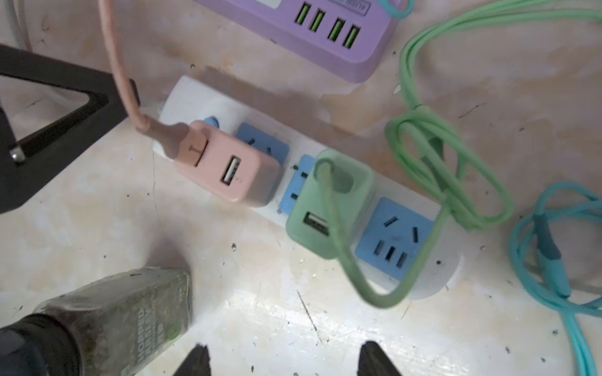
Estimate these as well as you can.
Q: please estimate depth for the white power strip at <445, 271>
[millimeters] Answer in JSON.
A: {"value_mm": 167}
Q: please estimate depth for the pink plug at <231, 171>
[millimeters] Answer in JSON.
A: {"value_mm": 139}
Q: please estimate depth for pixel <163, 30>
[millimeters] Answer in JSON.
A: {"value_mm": 228}
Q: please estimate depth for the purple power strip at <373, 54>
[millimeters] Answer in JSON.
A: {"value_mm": 173}
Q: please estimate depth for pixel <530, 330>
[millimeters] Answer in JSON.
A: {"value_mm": 186}
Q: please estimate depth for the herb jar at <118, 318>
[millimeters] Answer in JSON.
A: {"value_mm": 154}
